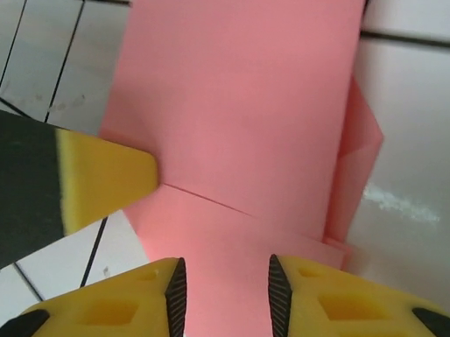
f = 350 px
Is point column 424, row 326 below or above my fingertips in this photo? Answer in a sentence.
In the photo, point column 424, row 326 is below the fingertips.
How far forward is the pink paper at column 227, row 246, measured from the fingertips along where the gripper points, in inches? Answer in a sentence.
To be level with the pink paper at column 227, row 246, the gripper must still advance 1.4 in.
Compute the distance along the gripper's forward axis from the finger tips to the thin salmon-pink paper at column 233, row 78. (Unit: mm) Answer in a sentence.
Along where the gripper points, the separation between its tips and the thin salmon-pink paper at column 233, row 78 is 68 mm.
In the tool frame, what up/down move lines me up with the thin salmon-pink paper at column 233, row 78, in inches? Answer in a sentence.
The up/down move of the end effector in its own frame that lines it up with the thin salmon-pink paper at column 233, row 78 is 1.4 in up.
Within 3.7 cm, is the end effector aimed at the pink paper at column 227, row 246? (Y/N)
Y
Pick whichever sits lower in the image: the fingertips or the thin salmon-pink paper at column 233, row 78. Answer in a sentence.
In the image, the fingertips appear lower than the thin salmon-pink paper at column 233, row 78.
